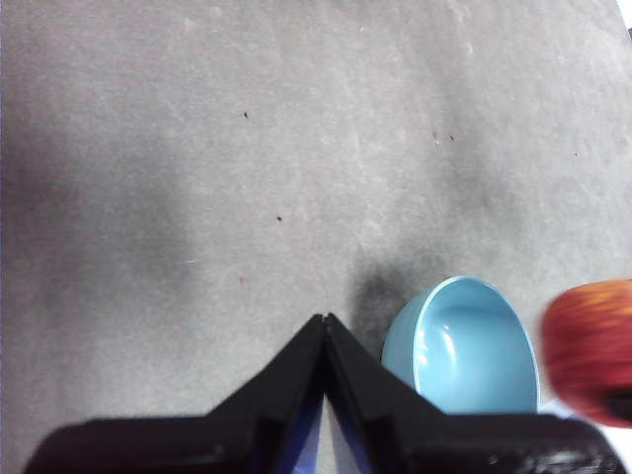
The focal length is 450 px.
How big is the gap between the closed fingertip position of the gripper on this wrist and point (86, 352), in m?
0.142

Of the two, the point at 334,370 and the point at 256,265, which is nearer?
the point at 334,370

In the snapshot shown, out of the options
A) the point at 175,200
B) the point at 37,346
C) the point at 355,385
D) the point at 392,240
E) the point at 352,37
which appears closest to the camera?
the point at 355,385

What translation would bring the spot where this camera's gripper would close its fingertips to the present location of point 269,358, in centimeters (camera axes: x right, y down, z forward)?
(-3.3, 4.1, 13.7)

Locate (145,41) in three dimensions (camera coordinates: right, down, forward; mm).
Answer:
(-105, -116, 266)

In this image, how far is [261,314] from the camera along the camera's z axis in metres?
0.264

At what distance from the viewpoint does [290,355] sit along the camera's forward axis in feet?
0.336

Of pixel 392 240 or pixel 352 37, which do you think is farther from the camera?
pixel 352 37

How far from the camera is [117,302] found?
22.2cm

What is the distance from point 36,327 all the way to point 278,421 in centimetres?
17.6

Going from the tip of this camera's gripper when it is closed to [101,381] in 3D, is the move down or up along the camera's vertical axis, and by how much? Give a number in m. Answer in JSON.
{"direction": "down", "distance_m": 0.037}

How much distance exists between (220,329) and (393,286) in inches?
5.44

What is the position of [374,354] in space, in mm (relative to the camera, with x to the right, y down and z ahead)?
(35, 80, 307)

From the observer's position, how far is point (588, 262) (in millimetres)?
513

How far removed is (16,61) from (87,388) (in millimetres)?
164

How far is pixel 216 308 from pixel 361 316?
105mm

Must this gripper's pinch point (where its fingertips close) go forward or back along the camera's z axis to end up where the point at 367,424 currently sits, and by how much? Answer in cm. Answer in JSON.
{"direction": "back", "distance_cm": 5.4}

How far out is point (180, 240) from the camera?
248mm

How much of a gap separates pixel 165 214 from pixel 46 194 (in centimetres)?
5.6

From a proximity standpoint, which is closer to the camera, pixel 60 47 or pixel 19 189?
pixel 19 189

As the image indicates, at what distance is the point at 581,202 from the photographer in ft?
1.776

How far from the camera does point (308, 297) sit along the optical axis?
286 millimetres

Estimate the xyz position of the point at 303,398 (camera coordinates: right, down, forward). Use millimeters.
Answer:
(-4, 32, 89)

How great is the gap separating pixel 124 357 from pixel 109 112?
0.130 meters

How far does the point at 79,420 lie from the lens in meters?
0.200

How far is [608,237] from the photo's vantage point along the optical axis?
1.841 ft

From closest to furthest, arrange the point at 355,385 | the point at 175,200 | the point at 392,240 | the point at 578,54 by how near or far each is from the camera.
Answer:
the point at 355,385
the point at 175,200
the point at 392,240
the point at 578,54
